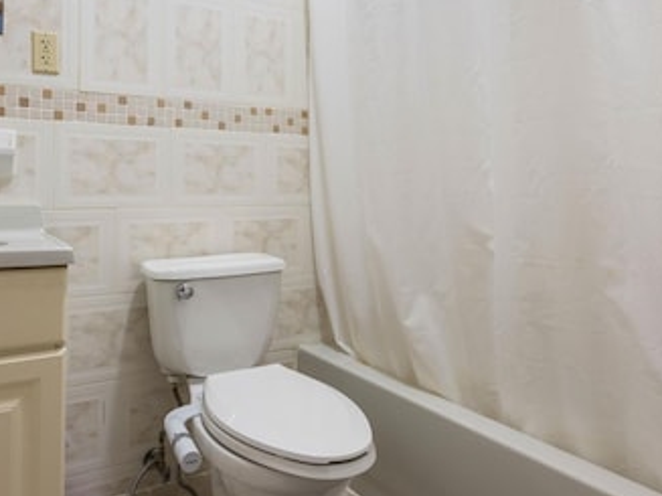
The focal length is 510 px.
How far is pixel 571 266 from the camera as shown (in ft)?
3.80

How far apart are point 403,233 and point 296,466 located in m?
0.70

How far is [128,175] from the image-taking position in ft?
4.40

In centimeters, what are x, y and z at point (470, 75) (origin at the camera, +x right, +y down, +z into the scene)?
(31, -41, 127)

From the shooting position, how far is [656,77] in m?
0.99

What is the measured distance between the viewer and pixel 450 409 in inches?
53.4

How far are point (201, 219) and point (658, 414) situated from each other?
109 cm

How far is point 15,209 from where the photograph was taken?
1150mm

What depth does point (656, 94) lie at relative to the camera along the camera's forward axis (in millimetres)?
996

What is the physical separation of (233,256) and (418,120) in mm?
635

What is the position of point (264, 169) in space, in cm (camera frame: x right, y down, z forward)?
(-22, -26, 164)

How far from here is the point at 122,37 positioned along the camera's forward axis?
1288 millimetres

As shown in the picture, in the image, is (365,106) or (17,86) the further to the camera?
(365,106)

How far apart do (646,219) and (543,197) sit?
182 millimetres

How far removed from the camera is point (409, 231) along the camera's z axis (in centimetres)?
145

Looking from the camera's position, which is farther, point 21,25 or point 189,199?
point 189,199

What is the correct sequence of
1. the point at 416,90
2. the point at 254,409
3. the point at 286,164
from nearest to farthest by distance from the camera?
the point at 254,409, the point at 416,90, the point at 286,164

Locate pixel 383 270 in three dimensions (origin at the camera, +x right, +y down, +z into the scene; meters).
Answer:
(0.13, 0.05, 1.53)

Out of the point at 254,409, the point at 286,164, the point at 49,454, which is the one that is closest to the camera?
the point at 49,454

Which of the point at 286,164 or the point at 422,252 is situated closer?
the point at 422,252

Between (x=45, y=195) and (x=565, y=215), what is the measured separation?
3.92 ft

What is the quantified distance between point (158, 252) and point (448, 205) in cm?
79

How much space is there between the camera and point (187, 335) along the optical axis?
130 centimetres
